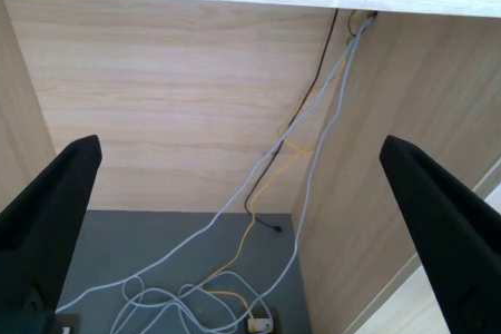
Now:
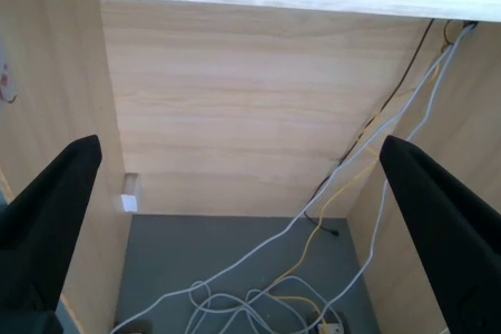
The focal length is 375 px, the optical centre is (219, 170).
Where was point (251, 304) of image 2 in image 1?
[182, 299]
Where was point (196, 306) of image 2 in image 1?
[127, 300]
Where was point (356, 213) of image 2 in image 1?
[297, 208]
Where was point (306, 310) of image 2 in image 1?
[237, 304]
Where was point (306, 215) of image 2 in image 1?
[247, 210]
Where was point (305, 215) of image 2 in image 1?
[246, 210]
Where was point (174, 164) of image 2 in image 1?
[107, 158]
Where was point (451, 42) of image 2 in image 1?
[354, 34]
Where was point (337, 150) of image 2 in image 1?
[268, 145]
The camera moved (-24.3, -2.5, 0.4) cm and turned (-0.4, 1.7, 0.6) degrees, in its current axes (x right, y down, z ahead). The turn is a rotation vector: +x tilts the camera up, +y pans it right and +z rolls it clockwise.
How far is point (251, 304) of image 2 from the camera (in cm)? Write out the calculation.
Match in image 1: (182, 299)
Lens distortion: small
Corrected for the turn = (182, 299) rotated by (0.4, -1.7, -0.6) degrees = (172, 297)
Disparity in x = 172 − 251 = -79 px
Pixels from centre = 172 − 219 = -47 px
Depth = (focal length × move right − pixels from centre × move ahead) / disparity = (375 × (-24.3) − (-47) × 0.4) / (-79) = (-9112.5 − (-18.8)) / (-79) = -9093.7 / (-79) = 115.1 cm
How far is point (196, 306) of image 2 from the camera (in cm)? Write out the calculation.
Match in image 1: (127, 300)
Lens distortion: small
Corrected for the turn = (127, 300) rotated by (0.4, -1.7, -0.6) degrees = (117, 299)
Disparity in x = 117 − 196 = -79 px
Pixels from centre = 117 − 219 = -102 px
Depth = (focal length × move right − pixels from centre × move ahead) / disparity = (375 × (-24.3) − (-102) × 0.4) / (-79) = (-9112.5 − (-40.8)) / (-79) = -9071.7 / (-79) = 114.8 cm
